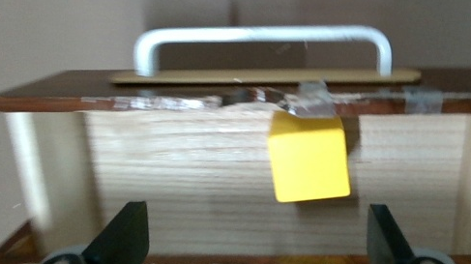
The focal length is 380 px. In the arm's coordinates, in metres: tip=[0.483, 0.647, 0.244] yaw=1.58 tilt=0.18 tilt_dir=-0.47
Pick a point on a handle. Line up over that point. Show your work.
Handle: at (145, 48)
Going straight down, the gripper lands at: (278, 139)
Gap right in the picture ≈ -0.087 m
Gap up in the picture ≈ 0.055 m
Picture right, in the arm's axes = (cos(yaw), sin(yaw)) = (cos(1.58), sin(1.58)) = (-0.009, 1.000)
Picture up, in the arm's axes = (-sin(yaw), cos(yaw)) = (-1.000, -0.009)
Move = gap right × picture right + gap up × picture up = -0.087 × (-0.009, 1.000) + 0.055 × (-1.000, -0.009) = (-0.054, -0.087) m
Goal = tip + move = (0.483, 0.647) + (-0.054, -0.087) = (0.429, 0.560) m
Distance to move = √((-0.054)² + (-0.087)²) = 0.102 m
Already lined up (within 0.02 m)? 0.102 ≥ 0.02, so no
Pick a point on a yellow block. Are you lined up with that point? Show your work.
Yellow block: at (307, 147)
Going straight down, the gripper lands at: (278, 139)
Gap right in the picture ≈ 0.018 m
Gap up in the picture ≈ -0.005 m
Picture right, in the arm's axes = (cos(yaw), sin(yaw)) = (cos(1.58), sin(1.58)) = (-0.009, 1.000)
Picture up, in the arm's axes = (-sin(yaw), cos(yaw)) = (-1.000, -0.009)
Move = gap right × picture right + gap up × picture up = 0.018 × (-0.009, 1.000) + (-0.005) × (-1.000, -0.009) = (0.005, 0.018) m
Goal = tip + move = (0.483, 0.647) + (0.005, 0.018) = (0.488, 0.665) m
Distance to move = √(0.005² + 0.018²) = 0.019 m
Lined up (within 0.02 m)? 0.019 < 0.02, so yes
